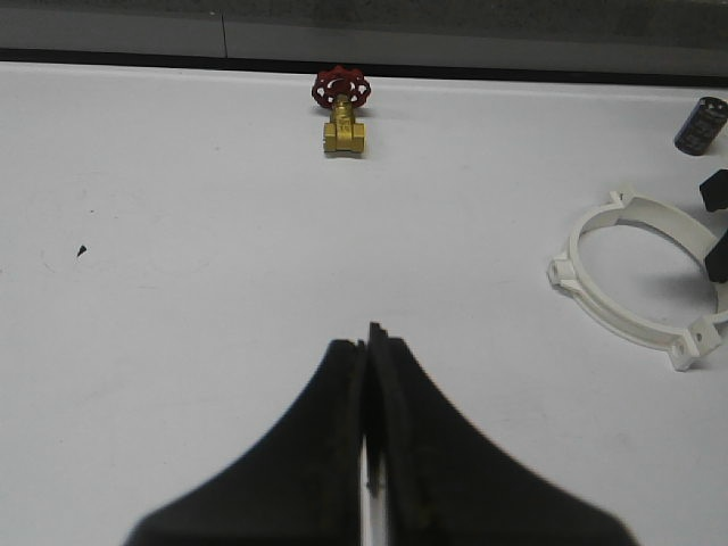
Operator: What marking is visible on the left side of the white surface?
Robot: There is a small, dark, roughly triangular mark on the surface.
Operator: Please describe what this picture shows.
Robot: A dark two-fingered gripper extends over a white surface on which a brass valve with a red handwheel, a white ring-shaped part and a small dark cylinder are placed, with other black pieces partly visible at the right edge.
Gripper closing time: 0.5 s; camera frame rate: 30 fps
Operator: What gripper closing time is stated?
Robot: The stated gripper closing time is 0.5 s.
Operator: Give me the depth of the dark cylinder near <702, 123>. I need it in cm. Roughly is fine.
Robot: Close to 50 cm.
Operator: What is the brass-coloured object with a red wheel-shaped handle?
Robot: A gate valve
